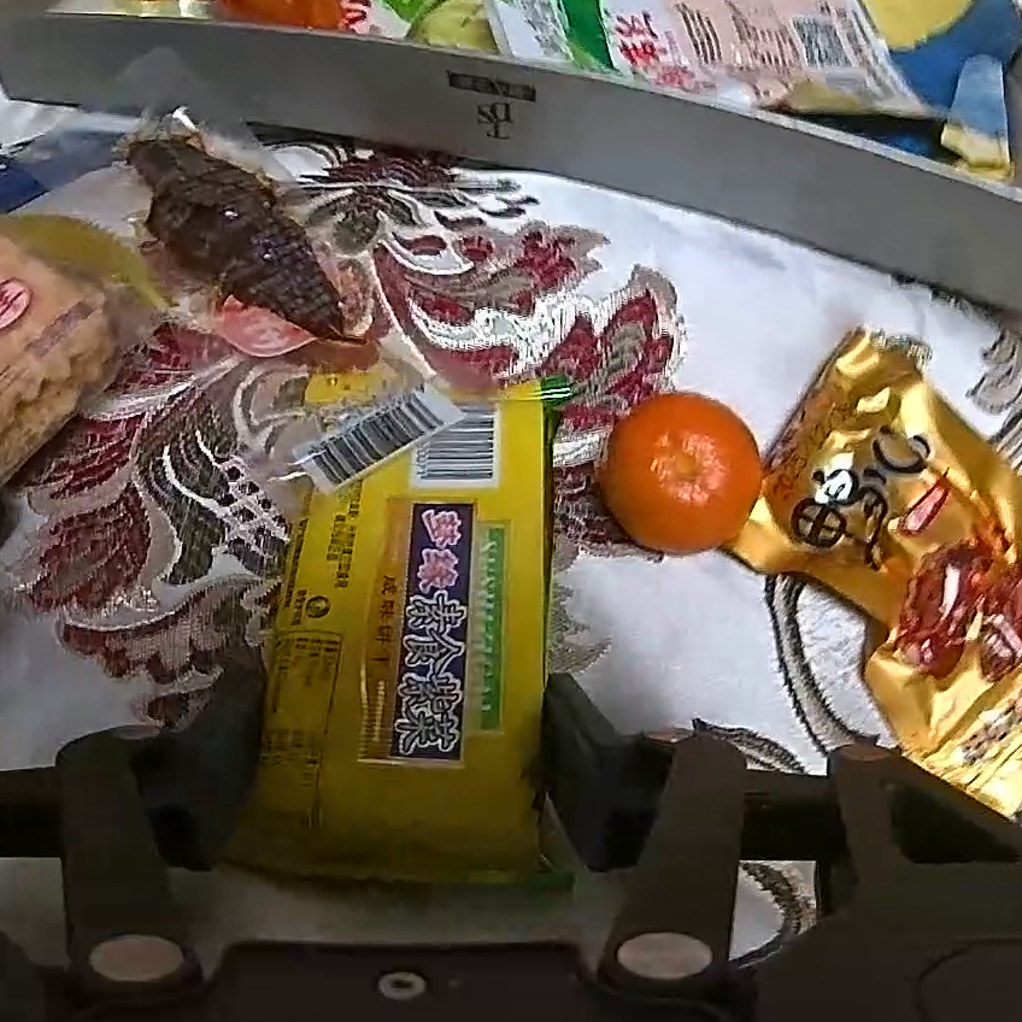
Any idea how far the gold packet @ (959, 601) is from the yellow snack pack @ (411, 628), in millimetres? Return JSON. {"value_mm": 111}
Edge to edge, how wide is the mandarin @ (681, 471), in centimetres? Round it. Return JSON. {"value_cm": 3}
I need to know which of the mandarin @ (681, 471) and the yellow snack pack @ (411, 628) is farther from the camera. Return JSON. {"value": "mandarin"}
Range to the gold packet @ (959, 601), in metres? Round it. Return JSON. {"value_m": 0.15}
